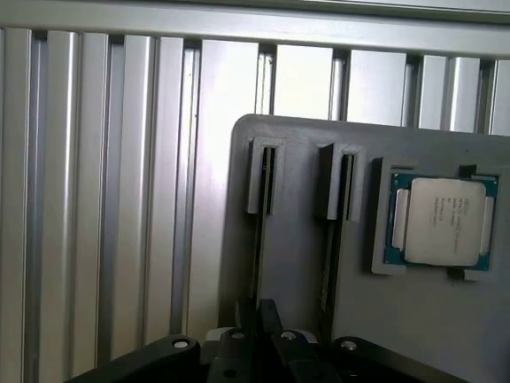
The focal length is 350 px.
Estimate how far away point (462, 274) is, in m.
0.172
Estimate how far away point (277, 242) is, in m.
0.177
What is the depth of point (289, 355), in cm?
9.7
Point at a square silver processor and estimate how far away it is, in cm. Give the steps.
Pixel: (444, 234)
Opposite edges: (443, 265), (447, 179)
Span in pixels = √((447 − 443)² + (265 − 179)²) = 86 px
Actual span ≈ 4.1 cm
Distance from the camera = focal length × actual span ÷ span in pixels = 350 × 4.1 ÷ 86 = 16.7 cm
